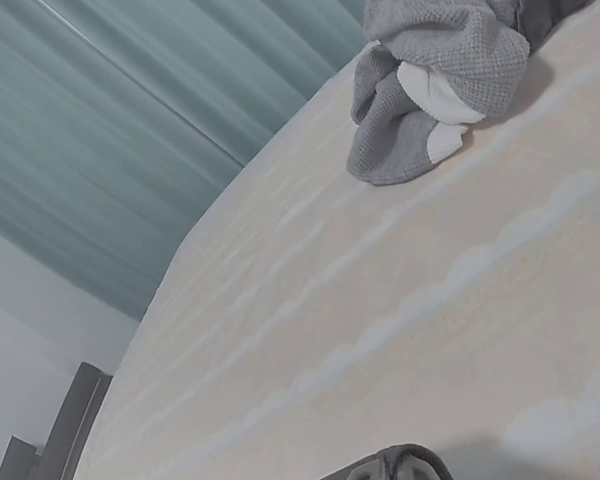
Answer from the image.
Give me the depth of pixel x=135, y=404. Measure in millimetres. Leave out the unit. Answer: 528
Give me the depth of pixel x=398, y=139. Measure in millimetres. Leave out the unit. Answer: 260
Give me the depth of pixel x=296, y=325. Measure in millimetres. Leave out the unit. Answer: 236
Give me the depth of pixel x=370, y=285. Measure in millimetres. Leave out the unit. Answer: 193
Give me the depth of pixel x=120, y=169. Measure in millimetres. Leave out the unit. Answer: 1761
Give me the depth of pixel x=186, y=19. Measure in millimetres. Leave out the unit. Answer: 1308
